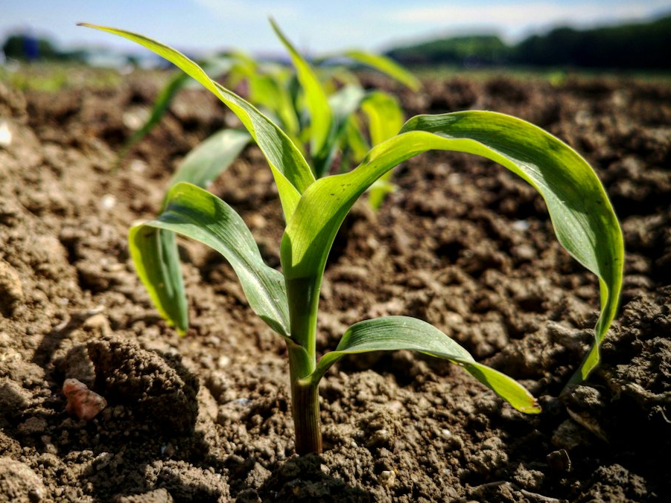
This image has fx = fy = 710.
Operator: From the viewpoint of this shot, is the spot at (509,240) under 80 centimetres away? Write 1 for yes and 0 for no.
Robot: 1
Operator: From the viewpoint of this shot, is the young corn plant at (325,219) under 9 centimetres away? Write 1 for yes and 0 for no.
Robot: 0
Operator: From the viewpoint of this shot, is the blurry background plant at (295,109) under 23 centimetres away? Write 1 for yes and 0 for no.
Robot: 0
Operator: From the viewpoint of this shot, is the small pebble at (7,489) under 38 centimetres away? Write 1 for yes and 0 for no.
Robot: 1
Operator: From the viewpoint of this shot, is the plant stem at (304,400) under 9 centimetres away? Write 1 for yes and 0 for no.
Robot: 0
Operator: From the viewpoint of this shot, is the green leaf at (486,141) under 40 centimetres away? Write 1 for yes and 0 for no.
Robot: 1
